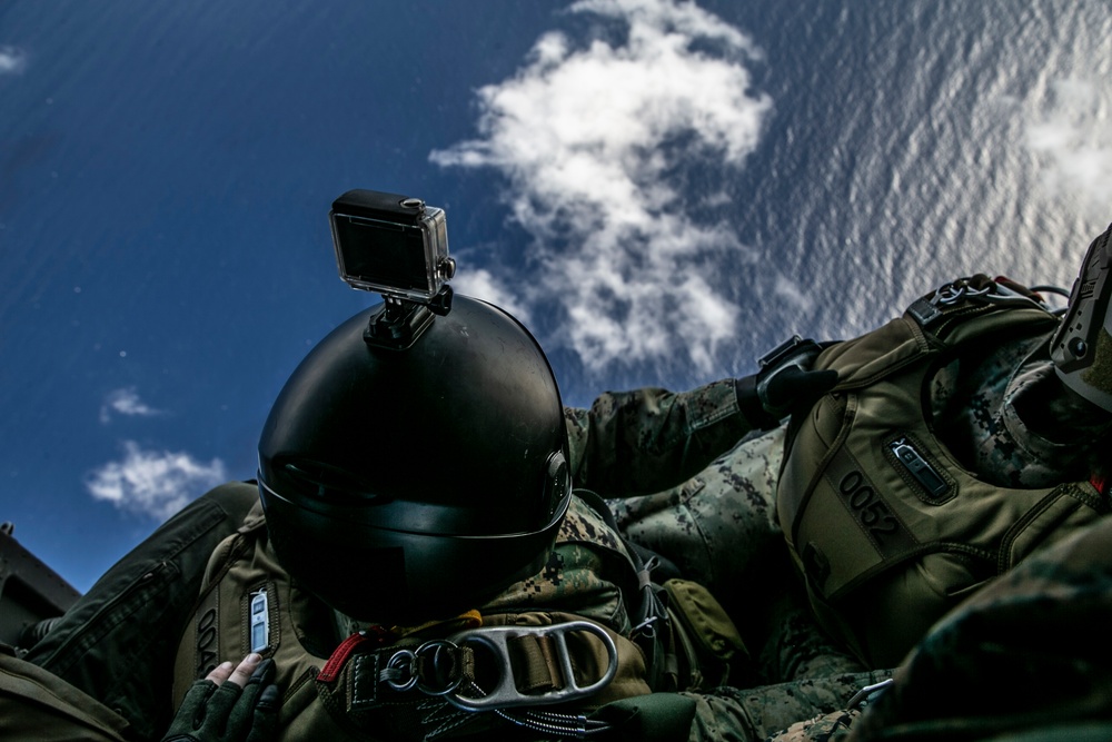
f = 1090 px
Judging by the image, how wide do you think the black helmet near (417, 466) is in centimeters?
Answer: 24.6
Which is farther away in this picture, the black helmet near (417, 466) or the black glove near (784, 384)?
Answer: black glove
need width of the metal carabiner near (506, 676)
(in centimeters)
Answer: 6.1
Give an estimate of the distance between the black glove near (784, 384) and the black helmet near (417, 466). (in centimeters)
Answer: 45.1
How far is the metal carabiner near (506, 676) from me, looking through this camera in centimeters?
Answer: 83.5
